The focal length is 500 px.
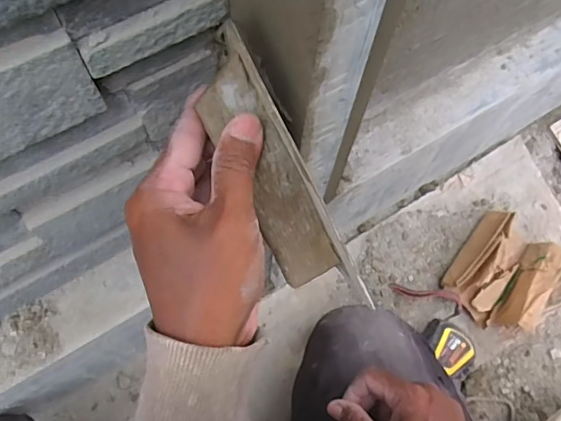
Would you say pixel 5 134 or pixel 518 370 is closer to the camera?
pixel 5 134

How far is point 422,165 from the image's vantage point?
0.599 m

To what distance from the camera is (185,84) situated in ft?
1.046

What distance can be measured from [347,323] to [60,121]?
38.4 cm

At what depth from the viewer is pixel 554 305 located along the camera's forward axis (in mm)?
636

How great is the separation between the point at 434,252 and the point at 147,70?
1.612ft

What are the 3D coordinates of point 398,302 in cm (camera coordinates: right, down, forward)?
(15.5, 12.1, 66.1)

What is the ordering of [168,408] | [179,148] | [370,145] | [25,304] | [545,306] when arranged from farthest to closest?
[545,306] > [370,145] > [25,304] > [179,148] > [168,408]

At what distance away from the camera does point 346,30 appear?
0.211m

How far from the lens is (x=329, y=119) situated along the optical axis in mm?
276

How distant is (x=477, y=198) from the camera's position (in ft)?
2.290

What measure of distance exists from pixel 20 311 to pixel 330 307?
362mm

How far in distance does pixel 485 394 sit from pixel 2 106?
66.1 cm

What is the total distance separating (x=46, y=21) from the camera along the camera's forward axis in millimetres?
229

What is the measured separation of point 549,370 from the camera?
27.14 inches

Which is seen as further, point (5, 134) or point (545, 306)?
point (545, 306)

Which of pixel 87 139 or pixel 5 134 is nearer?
pixel 5 134

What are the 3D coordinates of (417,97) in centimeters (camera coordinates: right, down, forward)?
(14.7, -12.1, 54.0)

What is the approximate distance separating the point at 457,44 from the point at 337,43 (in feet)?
1.123

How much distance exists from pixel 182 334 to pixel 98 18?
0.509ft

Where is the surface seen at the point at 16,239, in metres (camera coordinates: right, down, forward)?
(-0.193, 0.021, 0.363)

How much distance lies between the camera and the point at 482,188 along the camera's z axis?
0.702 meters

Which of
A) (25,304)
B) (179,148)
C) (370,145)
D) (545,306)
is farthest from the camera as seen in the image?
(545,306)
